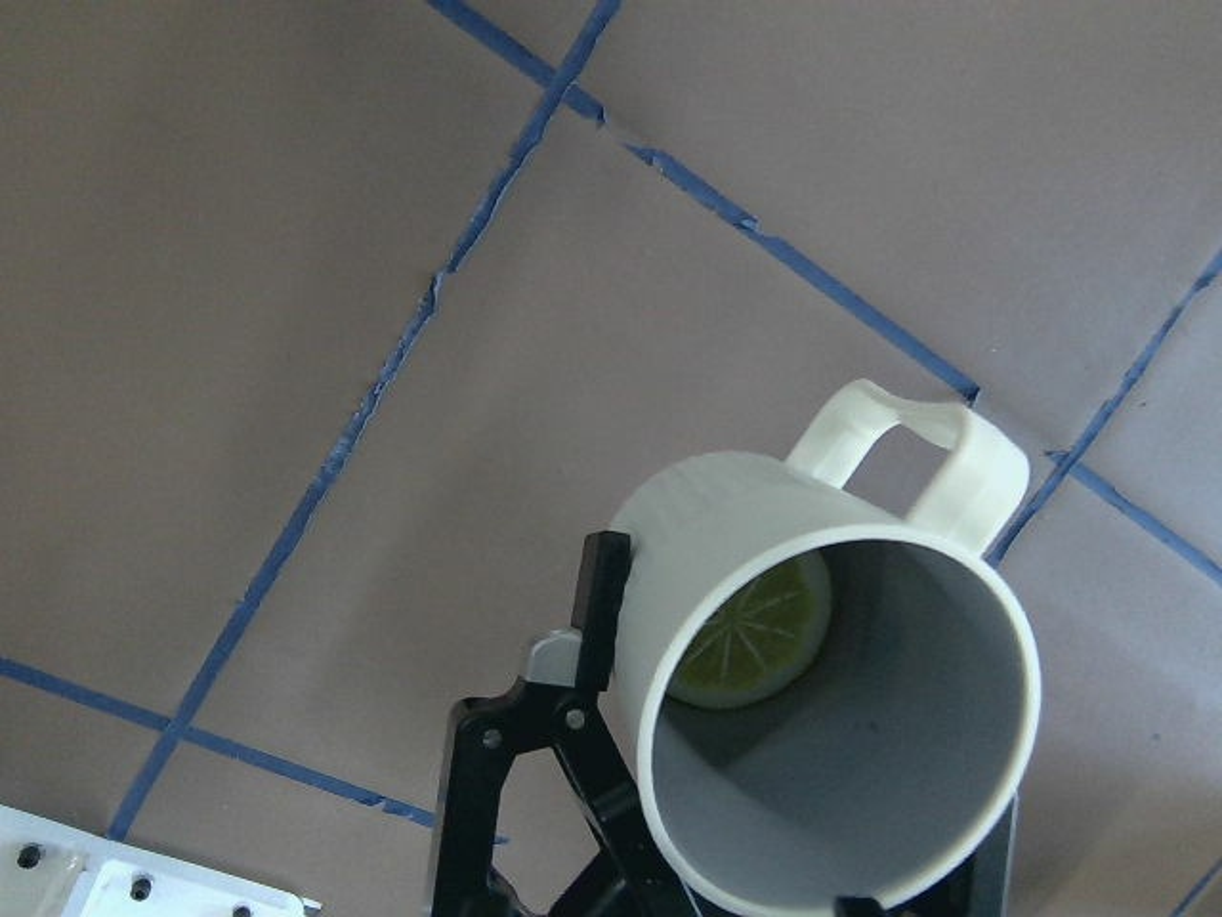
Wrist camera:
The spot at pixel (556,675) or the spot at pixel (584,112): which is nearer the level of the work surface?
the spot at pixel (584,112)
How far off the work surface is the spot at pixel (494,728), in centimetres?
roughly 28cm
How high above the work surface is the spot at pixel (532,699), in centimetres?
roughly 28cm
